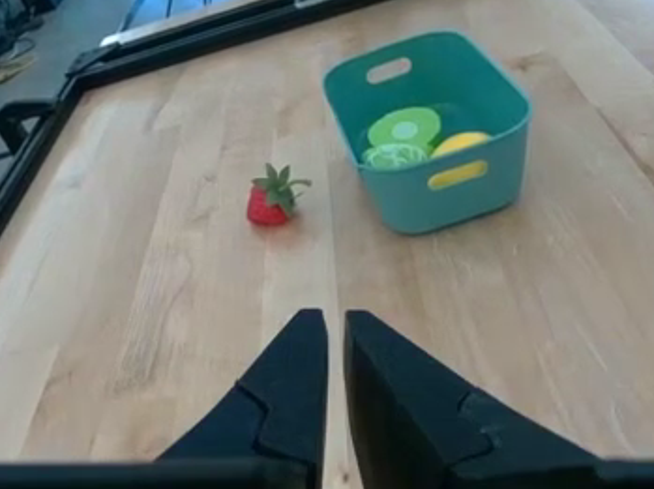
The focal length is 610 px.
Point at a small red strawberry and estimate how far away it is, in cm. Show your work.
Pixel: (270, 199)
Edges: (258, 223), (290, 168)
Span in the image = √((290 - 258)² + (223 - 168)²) = 64 px
Real span ≈ 4.3 cm
Distance from the camera = focal length × real span / span in the image = 610 × 4.3 / 64 = 41.0 cm
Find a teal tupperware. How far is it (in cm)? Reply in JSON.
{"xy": [450, 190], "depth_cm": 34.0}
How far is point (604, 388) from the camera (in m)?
0.260
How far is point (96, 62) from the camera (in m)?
0.749
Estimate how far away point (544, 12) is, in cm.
52.6
